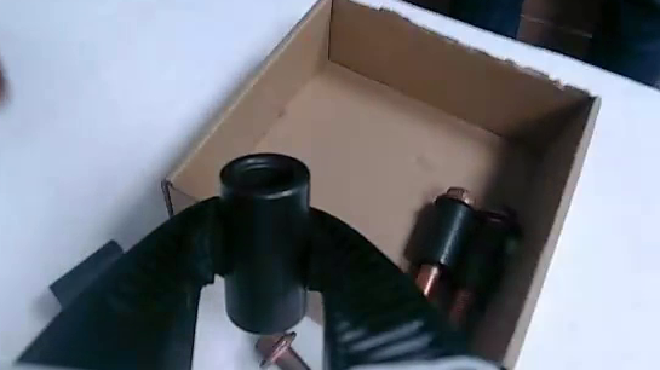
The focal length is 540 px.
What size is the black sleeve @ (264, 233) along its longest edge (cm)? Answer: Best guess, 4.6 cm.
Looking at this photo, is the cardboard box @ (455, 90) or the black sleeve @ (264, 233) farther from where the picture was taken? Answer: Probably the cardboard box.
gripper aperture needed for the black sleeve @ (264, 233) (cm)? Answer: Around 1.9 cm, I'd say.
